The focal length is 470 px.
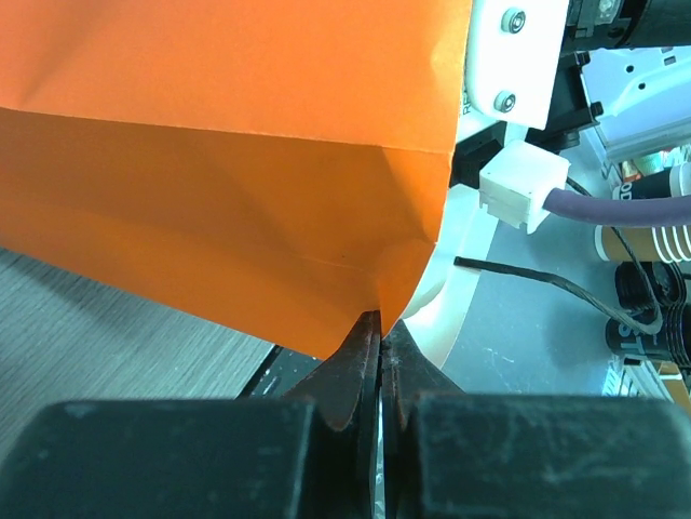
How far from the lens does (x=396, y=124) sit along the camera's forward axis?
3.90 inches

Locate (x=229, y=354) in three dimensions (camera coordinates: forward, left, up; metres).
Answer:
(0.339, 0.081, -0.067)

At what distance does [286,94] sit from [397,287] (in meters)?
0.056

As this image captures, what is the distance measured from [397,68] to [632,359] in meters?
0.771

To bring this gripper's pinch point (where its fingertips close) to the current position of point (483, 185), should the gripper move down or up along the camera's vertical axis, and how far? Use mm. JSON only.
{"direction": "up", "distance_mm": 39}

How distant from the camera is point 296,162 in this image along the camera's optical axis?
0.365 feet

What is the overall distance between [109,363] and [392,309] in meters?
0.230

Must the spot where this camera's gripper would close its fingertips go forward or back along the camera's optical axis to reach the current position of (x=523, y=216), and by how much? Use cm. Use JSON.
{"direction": "back", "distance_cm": 2.7}

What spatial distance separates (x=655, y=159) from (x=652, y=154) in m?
0.054

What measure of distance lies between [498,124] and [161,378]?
271mm

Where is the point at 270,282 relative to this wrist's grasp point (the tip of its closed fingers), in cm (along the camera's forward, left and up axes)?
(0.6, 3.5, 1.1)

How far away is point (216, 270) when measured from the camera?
0.163 metres

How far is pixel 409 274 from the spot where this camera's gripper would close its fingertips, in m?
0.033

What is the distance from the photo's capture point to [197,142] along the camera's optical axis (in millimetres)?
120

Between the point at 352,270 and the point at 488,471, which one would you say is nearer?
the point at 488,471

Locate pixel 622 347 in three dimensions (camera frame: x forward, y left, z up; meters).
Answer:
(0.664, -0.417, -0.133)

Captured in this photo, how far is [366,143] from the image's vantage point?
10.0 centimetres

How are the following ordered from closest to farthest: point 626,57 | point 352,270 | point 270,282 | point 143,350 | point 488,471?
point 488,471 < point 352,270 < point 270,282 < point 143,350 < point 626,57

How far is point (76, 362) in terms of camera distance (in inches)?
11.21

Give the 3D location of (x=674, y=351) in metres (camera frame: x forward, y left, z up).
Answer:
(0.606, -0.458, -0.129)

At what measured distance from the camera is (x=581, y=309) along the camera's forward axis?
2.139 feet

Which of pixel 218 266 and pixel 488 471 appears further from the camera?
pixel 218 266

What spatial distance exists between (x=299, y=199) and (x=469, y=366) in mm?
416

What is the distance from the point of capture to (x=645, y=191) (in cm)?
71.3

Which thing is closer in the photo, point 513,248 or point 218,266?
point 218,266

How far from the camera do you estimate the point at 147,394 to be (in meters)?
0.305

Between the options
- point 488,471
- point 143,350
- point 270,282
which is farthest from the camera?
point 143,350
